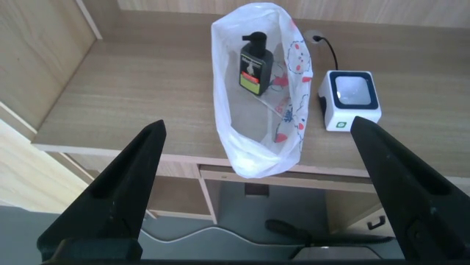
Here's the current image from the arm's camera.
Taking depth into account, the bottle near [255, 55] and the bag near [260, 127] are 135 mm apart.
Width-wise, the bottle comes in at 62 mm.
